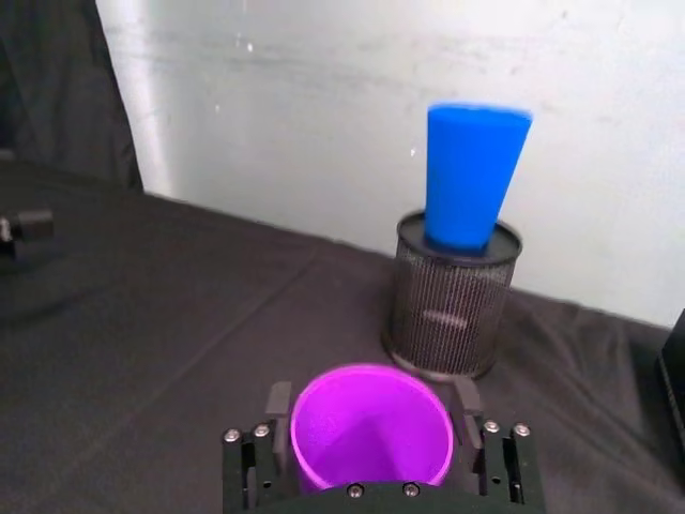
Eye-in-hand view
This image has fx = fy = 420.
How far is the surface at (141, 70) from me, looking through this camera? 86.3 cm
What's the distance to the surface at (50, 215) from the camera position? 28.4 cm
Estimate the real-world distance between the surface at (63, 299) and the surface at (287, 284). 19.5 cm
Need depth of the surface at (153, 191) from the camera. 98.4 cm
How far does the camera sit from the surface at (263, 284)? 40.1 cm
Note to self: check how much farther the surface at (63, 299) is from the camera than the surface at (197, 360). 5.9 cm
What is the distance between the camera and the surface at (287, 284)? 40.2 cm
